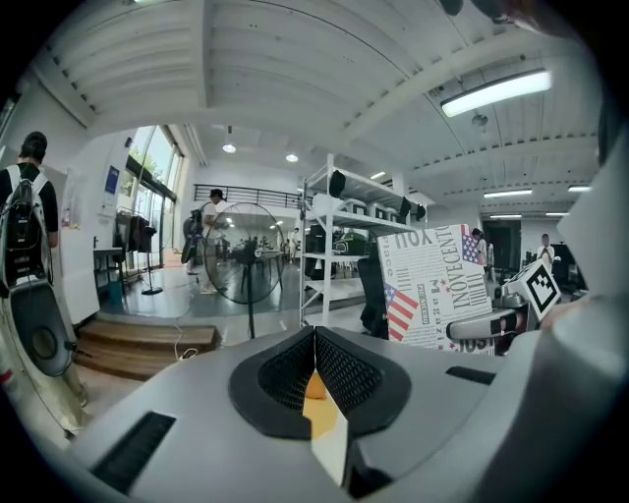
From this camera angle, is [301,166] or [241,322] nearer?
[241,322]

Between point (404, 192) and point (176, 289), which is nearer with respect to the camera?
point (176, 289)

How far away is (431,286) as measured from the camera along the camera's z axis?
0.606 ft

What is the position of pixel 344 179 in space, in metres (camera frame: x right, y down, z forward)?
(0.287, -0.672, 1.257)

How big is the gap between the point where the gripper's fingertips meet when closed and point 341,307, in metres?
2.27

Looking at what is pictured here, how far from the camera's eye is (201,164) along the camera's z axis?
5.44m

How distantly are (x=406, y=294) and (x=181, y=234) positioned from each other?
669.0cm

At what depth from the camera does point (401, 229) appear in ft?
6.25

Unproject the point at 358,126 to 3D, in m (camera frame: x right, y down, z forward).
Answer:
(0.612, -1.718, 1.608)

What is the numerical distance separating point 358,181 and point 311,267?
4.490 ft

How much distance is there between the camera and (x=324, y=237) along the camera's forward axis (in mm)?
2161

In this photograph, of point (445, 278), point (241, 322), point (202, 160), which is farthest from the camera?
point (202, 160)

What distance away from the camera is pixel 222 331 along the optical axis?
145.1cm

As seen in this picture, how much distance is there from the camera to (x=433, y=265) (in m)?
0.19

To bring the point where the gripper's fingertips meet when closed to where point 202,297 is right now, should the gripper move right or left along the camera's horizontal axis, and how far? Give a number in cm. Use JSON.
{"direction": "left", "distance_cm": 169.6}

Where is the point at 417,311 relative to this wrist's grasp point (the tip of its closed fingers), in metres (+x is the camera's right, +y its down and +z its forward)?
(0.144, 0.033, 0.074)

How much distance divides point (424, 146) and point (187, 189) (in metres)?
7.63

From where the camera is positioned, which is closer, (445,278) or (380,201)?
(445,278)

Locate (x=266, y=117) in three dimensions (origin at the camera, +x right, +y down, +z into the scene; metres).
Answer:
(-0.557, -1.648, 1.391)

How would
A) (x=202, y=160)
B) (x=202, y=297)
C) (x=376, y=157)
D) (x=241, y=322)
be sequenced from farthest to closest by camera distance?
(x=202, y=160) → (x=376, y=157) → (x=202, y=297) → (x=241, y=322)

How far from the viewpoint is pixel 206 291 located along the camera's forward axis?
2.22 meters

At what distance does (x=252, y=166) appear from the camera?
20.733 ft

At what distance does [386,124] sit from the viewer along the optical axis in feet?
5.21

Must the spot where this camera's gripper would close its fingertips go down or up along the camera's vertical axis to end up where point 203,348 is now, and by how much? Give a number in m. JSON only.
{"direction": "down", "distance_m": 0.849}

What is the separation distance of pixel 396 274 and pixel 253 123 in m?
2.22

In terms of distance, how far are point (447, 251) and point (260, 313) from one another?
184.3cm

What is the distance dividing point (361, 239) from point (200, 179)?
25.217 feet
